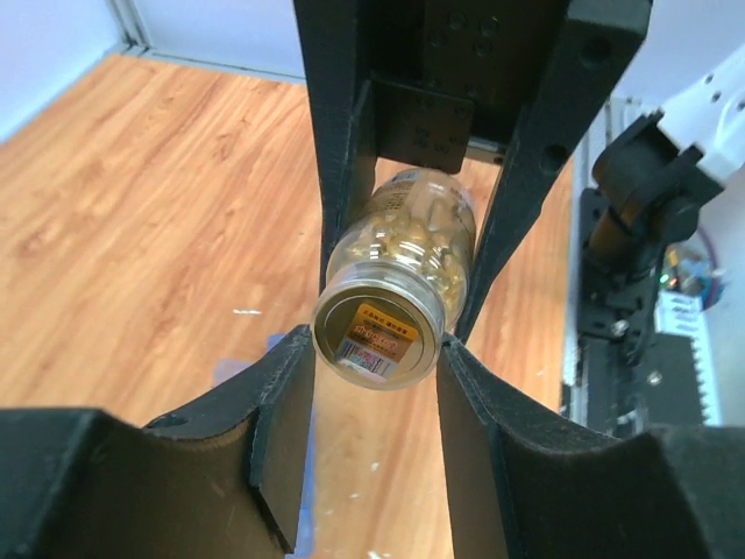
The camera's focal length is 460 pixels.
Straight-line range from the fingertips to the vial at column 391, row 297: 3 cm.
